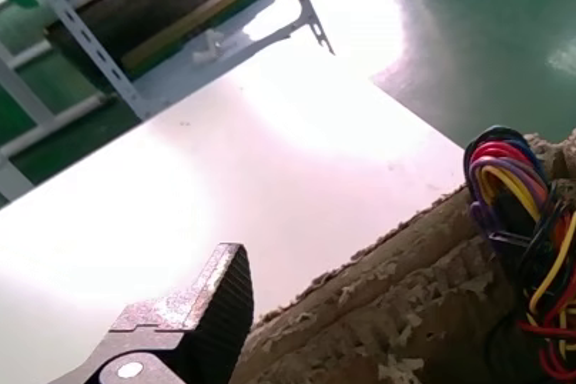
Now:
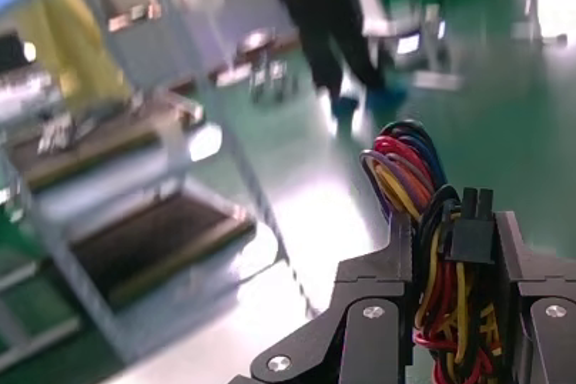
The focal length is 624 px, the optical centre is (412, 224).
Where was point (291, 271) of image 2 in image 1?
[318, 36]
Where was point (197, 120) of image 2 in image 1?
out of view
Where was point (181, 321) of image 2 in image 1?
[202, 87]
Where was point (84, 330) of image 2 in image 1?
[108, 104]
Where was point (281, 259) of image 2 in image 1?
[306, 22]
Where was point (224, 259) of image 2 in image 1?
[243, 20]
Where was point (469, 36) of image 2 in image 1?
out of view
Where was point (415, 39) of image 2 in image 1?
out of view
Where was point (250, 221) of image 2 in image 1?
out of view
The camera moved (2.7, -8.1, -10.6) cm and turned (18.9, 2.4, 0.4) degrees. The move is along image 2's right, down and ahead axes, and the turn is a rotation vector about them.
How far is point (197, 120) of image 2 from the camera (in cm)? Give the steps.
Match in image 1: out of view, so can't triangulate
Depth by eye ~ 174.1 cm
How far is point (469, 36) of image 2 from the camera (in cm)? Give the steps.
Match in image 1: out of view, so can't triangulate
Depth by eye ~ 474.6 cm
